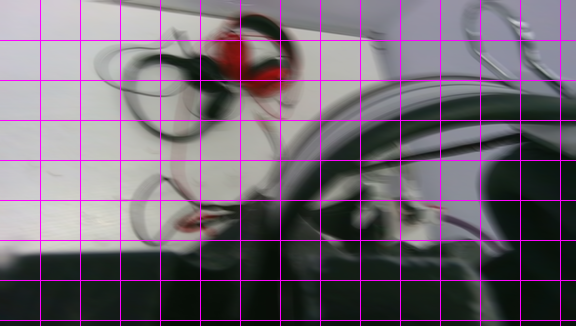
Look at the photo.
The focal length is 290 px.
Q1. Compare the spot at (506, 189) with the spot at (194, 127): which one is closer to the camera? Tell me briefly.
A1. The spot at (506, 189), it seems.

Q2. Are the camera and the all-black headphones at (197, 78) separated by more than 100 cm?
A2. nope

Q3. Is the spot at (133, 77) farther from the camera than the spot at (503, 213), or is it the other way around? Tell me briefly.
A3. The spot at (133, 77) is the more distant one.

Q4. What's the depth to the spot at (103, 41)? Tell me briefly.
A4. It's about 50.4 cm away.

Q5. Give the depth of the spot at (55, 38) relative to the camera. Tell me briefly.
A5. It's about 46.9 cm away.

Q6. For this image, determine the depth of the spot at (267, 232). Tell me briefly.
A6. It's 9.5 cm away.

